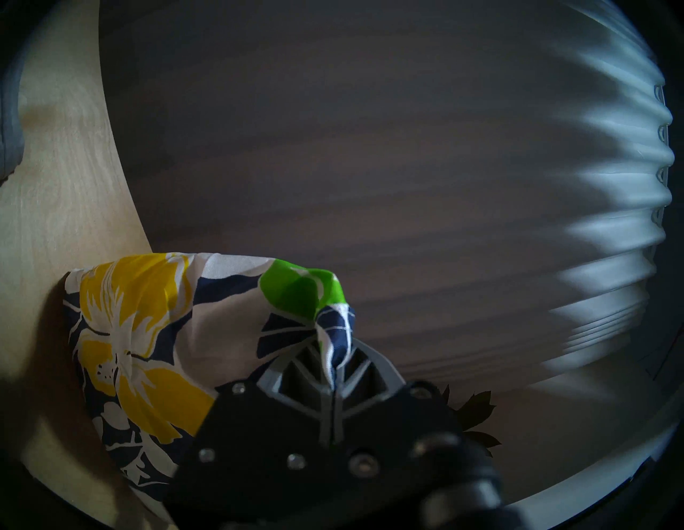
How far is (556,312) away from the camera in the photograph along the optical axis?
108.7 centimetres

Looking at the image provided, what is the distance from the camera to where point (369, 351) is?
0.101m

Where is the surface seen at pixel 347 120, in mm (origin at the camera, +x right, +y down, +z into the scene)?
(31, -396, 698)

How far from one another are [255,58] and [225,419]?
0.819m

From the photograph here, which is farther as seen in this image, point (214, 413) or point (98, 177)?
point (98, 177)

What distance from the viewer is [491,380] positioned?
1.230m

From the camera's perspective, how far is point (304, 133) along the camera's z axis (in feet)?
2.314

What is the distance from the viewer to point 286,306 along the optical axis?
126 millimetres

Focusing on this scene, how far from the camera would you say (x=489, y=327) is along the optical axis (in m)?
1.065

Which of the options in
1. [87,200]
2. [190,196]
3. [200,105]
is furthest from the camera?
[190,196]

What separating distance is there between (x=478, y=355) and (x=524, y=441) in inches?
20.36

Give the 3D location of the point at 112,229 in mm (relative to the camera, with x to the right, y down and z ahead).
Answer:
(-237, -35, 245)

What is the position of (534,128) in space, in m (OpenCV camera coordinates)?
(0.652, -0.441, 0.738)

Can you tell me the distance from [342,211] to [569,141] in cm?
85.7

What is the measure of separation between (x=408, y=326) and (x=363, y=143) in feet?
2.263

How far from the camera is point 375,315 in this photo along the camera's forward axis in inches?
38.51

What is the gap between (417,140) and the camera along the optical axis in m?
0.729

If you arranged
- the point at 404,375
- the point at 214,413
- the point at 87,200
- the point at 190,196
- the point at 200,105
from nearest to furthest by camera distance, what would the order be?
the point at 214,413
the point at 87,200
the point at 200,105
the point at 190,196
the point at 404,375

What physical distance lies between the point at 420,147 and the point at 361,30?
0.356 metres

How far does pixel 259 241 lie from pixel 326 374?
30.94 inches

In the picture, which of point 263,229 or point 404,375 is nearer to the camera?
point 263,229

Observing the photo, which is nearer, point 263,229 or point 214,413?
point 214,413

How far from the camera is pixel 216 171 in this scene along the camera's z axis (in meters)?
0.731
